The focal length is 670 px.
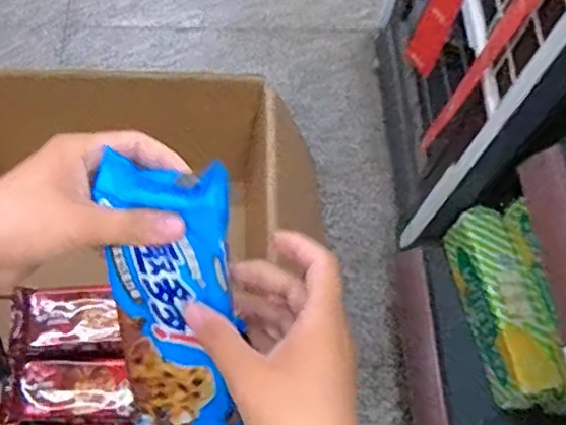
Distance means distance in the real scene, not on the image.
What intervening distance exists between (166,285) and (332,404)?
0.118m

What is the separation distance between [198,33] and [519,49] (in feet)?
2.277

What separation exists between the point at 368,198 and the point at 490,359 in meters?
0.340

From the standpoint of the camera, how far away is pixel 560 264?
28.14 inches

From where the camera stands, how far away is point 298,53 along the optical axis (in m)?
1.239

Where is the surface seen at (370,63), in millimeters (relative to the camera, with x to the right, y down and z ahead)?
(148, -267, 1237)

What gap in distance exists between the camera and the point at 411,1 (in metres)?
1.036

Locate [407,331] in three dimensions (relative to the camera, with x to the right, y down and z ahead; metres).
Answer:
(0.175, 0.175, 1.026)

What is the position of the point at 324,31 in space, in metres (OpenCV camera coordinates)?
(0.070, -0.338, 1.272)

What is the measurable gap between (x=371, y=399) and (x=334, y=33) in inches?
26.04

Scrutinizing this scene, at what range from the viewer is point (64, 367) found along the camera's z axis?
0.713 m

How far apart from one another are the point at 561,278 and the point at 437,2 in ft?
1.126

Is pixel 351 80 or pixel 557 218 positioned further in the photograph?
pixel 351 80

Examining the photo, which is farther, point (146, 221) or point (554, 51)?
point (554, 51)

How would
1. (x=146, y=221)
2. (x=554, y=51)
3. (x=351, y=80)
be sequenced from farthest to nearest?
(x=351, y=80)
(x=554, y=51)
(x=146, y=221)

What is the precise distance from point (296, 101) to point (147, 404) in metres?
0.803

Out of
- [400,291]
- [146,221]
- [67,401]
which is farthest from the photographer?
[400,291]

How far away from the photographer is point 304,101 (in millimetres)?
1178

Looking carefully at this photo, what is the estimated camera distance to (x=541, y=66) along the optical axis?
24.57 inches

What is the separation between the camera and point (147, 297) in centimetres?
39.1

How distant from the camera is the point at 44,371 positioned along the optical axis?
27.95 inches

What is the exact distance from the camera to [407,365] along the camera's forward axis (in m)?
1.011
